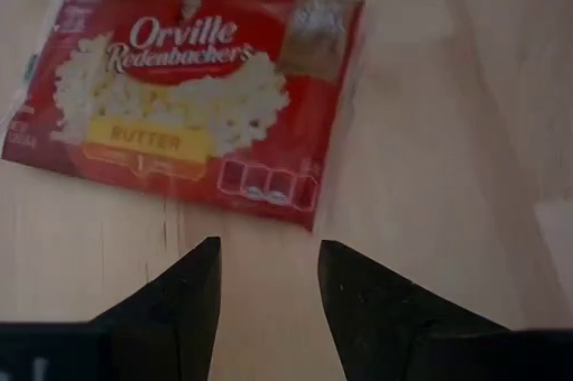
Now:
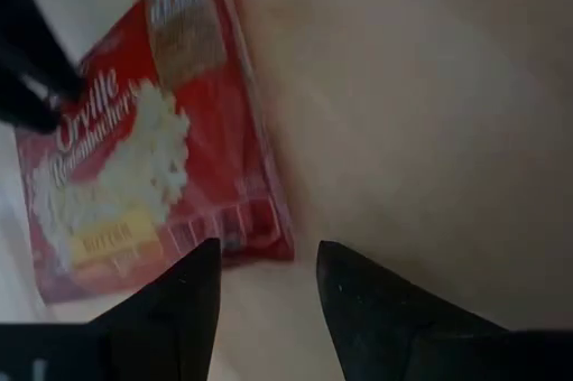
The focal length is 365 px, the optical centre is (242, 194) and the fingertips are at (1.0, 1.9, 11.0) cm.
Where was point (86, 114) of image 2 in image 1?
[182, 36]
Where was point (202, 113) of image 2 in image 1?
[299, 103]
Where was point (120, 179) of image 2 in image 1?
[194, 103]
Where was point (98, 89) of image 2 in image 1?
[208, 26]
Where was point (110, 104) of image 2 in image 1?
[215, 45]
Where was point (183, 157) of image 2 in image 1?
[269, 122]
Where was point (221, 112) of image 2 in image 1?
[313, 111]
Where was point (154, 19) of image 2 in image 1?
[297, 19]
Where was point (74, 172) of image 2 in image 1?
[137, 69]
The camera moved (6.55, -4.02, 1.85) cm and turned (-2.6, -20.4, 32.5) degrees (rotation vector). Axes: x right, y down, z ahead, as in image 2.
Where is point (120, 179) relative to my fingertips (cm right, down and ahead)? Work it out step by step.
In image 1: (194, 103)
Lens distortion: small
Corrected for the turn = (194, 103) rotated by (2.6, 20.4, -32.5) degrees = (272, 91)
Disparity in x = 272 − 120 = 152 px
Pixels from centre = 272 − 242 = 30 px
Depth = (focal length × move right − pixels from centre × move ahead) / disparity = (365 × 6.55 − 30 × 1.85) / 152 = (2390.75 − 55.5) / 152 = 2335.25 / 152 = 15.4 cm
Right of the camera = (x − centre x) × depth / focal length = (120 − 242) × 15.4 / 365 = -5.1 cm
Down from the camera = (y − centre y) × depth / focal length = (179 − 194) × 15.4 / 365 = -0.6 cm
Offset = (right, down, depth) − fingertips = (-5.1, -0.6, 15.4) − (1.0, 1.9, 11.0) = (-6.1, -2.5, 4.4) cm
If I closed now, would that point be between the fingertips? no
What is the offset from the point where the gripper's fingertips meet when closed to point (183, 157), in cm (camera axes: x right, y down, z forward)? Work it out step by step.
In image 1: (269, 122)
Lens distortion: small
Corrected for the turn = (269, 122) rotated by (2.6, 20.4, -32.5) degrees = (349, 58)
Disparity in x = 349 − 183 = 166 px
Pixels from centre = 349 − 242 = 107 px
Depth = (focal length × move right − pixels from centre × move ahead) / disparity = (365 × 6.55 − 107 × 1.85) / 166 = (2390.75 − 197.95) / 166 = 2192.8 / 166 = 13.2 cm
Right of the camera = (x − centre x) × depth / focal length = (183 − 242) × 13.2 / 365 = -2.1 cm
Down from the camera = (y − centre y) × depth / focal length = (157 − 194) × 13.2 / 365 = -1.3 cm
Offset = (right, down, depth) − fingertips = (-2.1, -1.3, 13.2) − (1.0, 1.9, 11.0) = (-3.1, -3.2, 2.2) cm
If I closed now, would that point be between the fingertips? no
